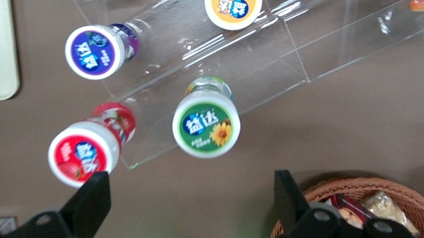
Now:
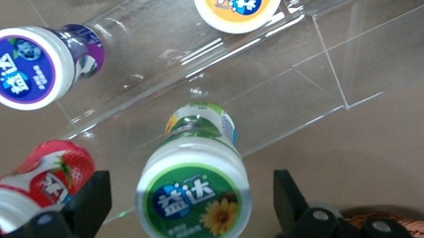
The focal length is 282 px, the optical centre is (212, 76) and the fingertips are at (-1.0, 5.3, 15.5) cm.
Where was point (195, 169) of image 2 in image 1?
[207, 105]
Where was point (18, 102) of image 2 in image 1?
[90, 74]
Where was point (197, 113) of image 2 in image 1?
[207, 82]
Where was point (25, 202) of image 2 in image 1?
[105, 129]
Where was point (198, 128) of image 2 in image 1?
[208, 87]
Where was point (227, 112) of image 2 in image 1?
[226, 83]
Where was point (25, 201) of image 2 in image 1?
[105, 129]
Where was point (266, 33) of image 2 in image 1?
[252, 30]
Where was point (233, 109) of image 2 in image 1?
[230, 82]
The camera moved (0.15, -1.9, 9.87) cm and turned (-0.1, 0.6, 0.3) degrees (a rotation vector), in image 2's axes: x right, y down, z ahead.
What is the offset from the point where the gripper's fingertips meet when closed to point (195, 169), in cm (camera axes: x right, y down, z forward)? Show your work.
Match in image 1: (207, 105)
Lens distortion: small
With the camera's turn undone = (207, 105) rotated by (0.1, -0.6, -0.3) degrees = (204, 105)
Disparity in y = 105 - 169 = -64 px
Pixels from centre = 105 - 76 = 29 px
Depth = (focal length · move down - pixels from centre · move ahead) / disparity = (282 · (-1.9) - 29 · 9.87) / (-64) = (-535.8 - 286.23) / (-64) = -822.03 / (-64) = 12.8 cm
Right of the camera = (x - centre x) · depth / focal length = (195 - 212) · 12.8 / 282 = -0.8 cm
Down from the camera = (y - centre y) · depth / focal length = (169 - 76) · 12.8 / 282 = 4.2 cm
From the fingertips = (right, down, depth) - fingertips = (-0.8, 4.2, 12.8) - (-1.0, 5.3, 15.5) = (0.2, -1.1, -2.7) cm
Between the fingers? maybe
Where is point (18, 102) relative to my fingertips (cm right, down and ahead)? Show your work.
Match in image 1: (90, 74)
Lens distortion: small
With the camera's turn undone = (90, 74) rotated by (0.1, -0.6, -0.3) degrees = (86, 74)
Disparity in x = 86 - 18 = 68 px
Pixels from centre = 86 - 212 = -126 px
Depth = (focal length · move right - pixels from centre · move ahead) / disparity = (282 · 0.15 - (-126) · 9.87) / 68 = (42.3 - (-1243.62)) / 68 = 1285.92 / 68 = 18.9 cm
Right of the camera ≈ -13.2 cm
Down from the camera ≈ 1.8 cm
From the fingertips = (right, down, depth) - fingertips = (-13.2, 1.8, 18.9) - (-1.0, 5.3, 15.5) = (-12.2, -3.5, 3.4) cm
Between the fingers? no
